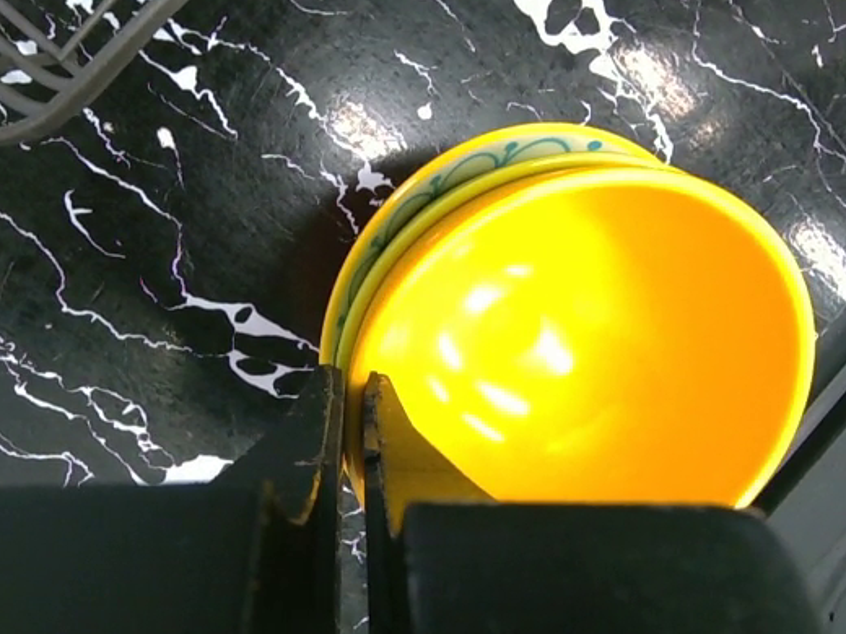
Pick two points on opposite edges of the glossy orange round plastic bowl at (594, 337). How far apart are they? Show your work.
Real span ≈ 10.4 cm
Edges: (361, 329), (813, 339)
Apparent span = √((813 - 361)² + (339 - 329)²) = 452 px
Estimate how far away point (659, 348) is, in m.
0.180
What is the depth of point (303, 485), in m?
0.080
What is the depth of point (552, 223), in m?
0.176
